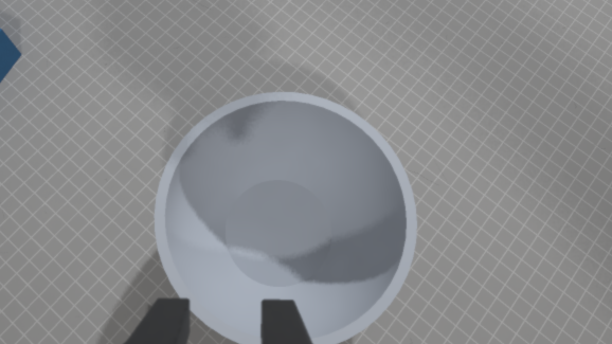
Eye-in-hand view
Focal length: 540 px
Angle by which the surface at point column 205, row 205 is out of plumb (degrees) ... 39°
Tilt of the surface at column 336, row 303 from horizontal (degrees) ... 59°
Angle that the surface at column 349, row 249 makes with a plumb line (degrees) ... 41°
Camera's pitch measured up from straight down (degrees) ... 18°
